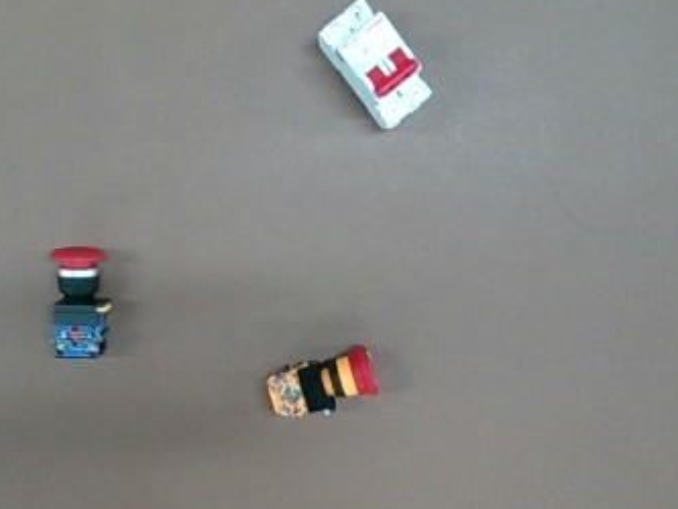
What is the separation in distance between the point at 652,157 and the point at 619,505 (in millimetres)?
262

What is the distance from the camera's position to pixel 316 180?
57.5 cm

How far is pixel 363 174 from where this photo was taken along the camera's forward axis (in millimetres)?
576

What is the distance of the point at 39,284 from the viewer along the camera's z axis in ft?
1.877

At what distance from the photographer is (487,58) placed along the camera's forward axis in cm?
57.3

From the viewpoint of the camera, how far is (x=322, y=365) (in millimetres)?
564

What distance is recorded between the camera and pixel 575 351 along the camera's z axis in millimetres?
591

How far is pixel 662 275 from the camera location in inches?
23.20

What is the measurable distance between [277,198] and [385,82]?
121 mm

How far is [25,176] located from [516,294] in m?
0.367

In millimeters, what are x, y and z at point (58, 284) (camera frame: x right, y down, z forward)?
(-208, 22, 572)

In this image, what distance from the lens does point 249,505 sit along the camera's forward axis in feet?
1.940

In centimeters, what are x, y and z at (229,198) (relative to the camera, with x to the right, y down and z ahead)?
(-8.0, -4.0, 57.3)

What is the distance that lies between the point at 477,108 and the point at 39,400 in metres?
0.387

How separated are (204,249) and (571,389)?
29.2 centimetres

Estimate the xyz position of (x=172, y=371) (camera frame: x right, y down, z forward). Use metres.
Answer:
(-0.126, 0.088, 0.581)

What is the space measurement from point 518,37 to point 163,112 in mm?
253

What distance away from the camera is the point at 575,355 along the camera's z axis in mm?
592
